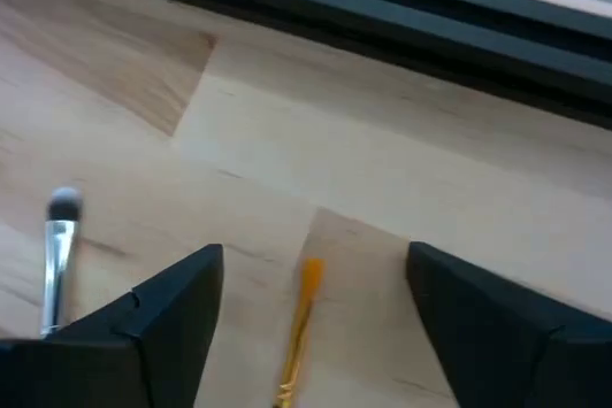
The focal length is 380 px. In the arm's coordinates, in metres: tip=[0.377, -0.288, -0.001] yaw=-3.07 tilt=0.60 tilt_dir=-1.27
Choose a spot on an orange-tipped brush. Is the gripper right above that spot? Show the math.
Orange-tipped brush: at (298, 328)
Going straight down, the gripper lands at: (325, 261)
Gap right in the picture ~ -0.008 m
Gap up in the picture ~ -0.019 m
Picture right, in the arm's axes = (cos(yaw), sin(yaw)) = (cos(-3.07), sin(-3.07)) = (-0.997, -0.072)
Picture up, in the arm's axes = (-sin(yaw), cos(yaw)) = (0.072, -0.997)
Move = gap right * picture right + gap up * picture up = -0.008 * (-0.997, -0.072) + (-0.019) * (0.072, -0.997) = (0.007, 0.020) m
Target = tip + move = (0.377, -0.288) + (0.007, 0.020) = (0.384, -0.268) m
Length of the move = sqrt(0.007**2 + 0.020**2) = 0.021 m
Lined up (within 0.02 m)? 0.021 >= 0.02, so no
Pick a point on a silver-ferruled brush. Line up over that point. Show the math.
Silver-ferruled brush: at (59, 253)
Going straight down, the gripper lands at: (325, 261)
Gap right in the picture ~ -0.086 m
Gap up in the picture ~ 0.002 m
Picture right, in the arm's axes = (cos(yaw), sin(yaw)) = (cos(-3.07), sin(-3.07)) = (-0.997, -0.072)
Picture up, in the arm's axes = (-sin(yaw), cos(yaw)) = (0.072, -0.997)
Move = gap right * picture right + gap up * picture up = -0.086 * (-0.997, -0.072) + 0.002 * (0.072, -0.997) = (0.086, 0.004) m
Target = tip + move = (0.377, -0.288) + (0.086, 0.004) = (0.463, -0.284) m
Length of the move = sqrt(0.086**2 + 0.004**2) = 0.086 m
Already lined up (within 0.02 m)? 0.086 >= 0.02, so no
